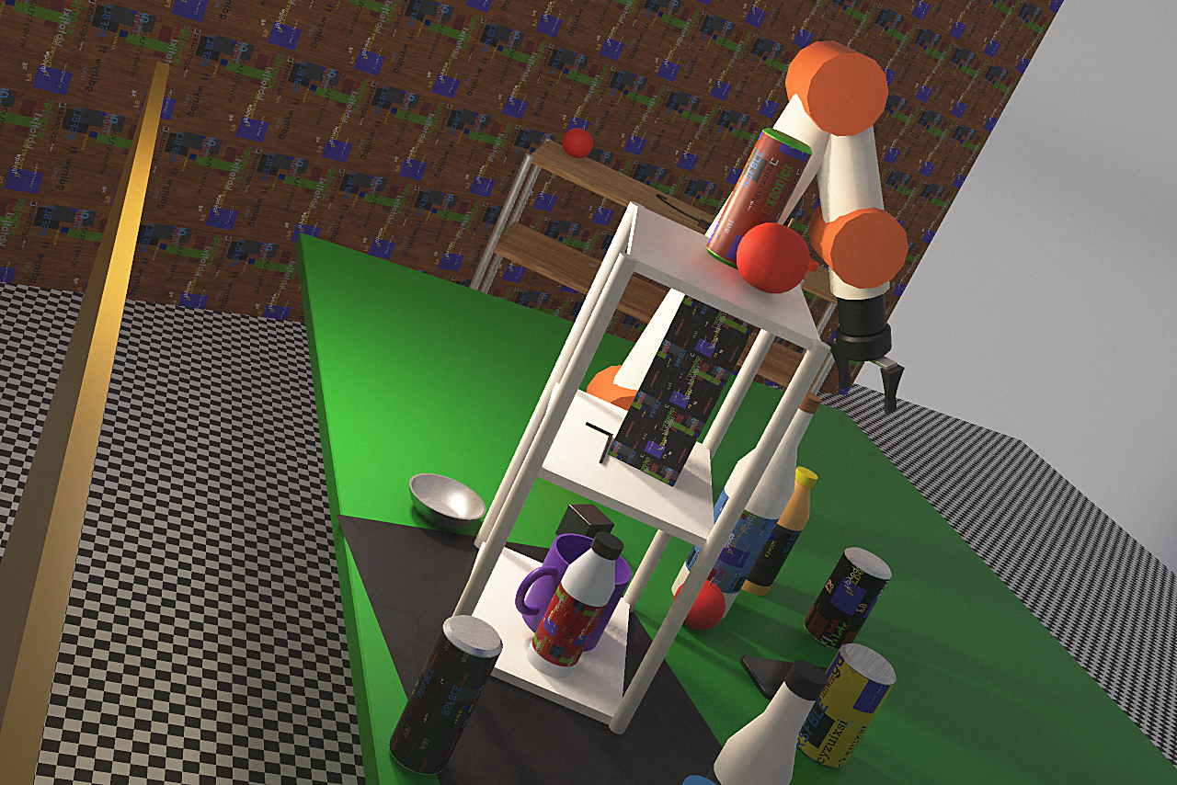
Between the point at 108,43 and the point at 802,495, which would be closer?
the point at 802,495

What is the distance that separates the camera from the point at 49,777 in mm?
2048

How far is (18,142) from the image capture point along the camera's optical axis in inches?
133.36

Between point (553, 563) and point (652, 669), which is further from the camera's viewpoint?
point (553, 563)

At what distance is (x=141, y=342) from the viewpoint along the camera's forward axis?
3.593m

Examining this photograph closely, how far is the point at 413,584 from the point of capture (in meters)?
1.323

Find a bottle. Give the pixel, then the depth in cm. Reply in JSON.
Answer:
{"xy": [576, 608], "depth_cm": 122.9}

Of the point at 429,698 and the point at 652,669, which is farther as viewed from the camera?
the point at 652,669

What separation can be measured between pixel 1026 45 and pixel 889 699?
493.3 centimetres

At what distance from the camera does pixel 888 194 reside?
5751mm

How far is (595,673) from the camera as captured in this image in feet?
4.257

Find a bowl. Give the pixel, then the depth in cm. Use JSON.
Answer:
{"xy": [445, 500], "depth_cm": 150.7}

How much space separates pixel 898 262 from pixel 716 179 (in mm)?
3497

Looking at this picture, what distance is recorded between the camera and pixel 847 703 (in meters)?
1.314

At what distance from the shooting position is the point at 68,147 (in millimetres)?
3472

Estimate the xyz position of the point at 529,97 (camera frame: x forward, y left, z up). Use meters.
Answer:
(4.292, 0.203, 1.007)

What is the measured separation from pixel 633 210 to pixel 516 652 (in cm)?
47.0

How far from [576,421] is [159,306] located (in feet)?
9.495

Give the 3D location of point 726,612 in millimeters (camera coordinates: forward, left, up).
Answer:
(1556, -171, -273)
